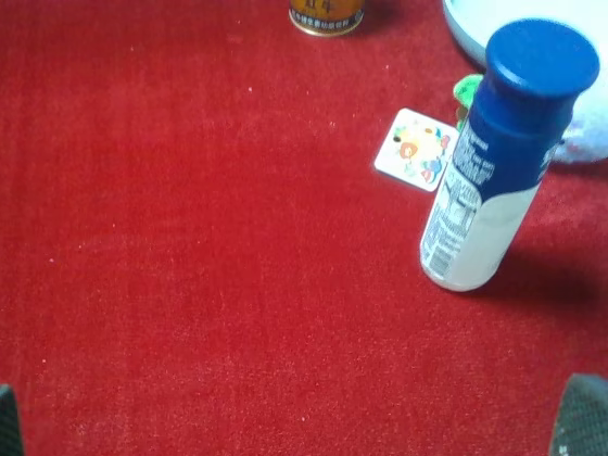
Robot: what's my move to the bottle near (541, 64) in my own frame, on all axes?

Right 11.9 cm / up 4.2 cm / forward 20.2 cm.

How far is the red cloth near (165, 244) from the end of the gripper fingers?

34.3 cm.

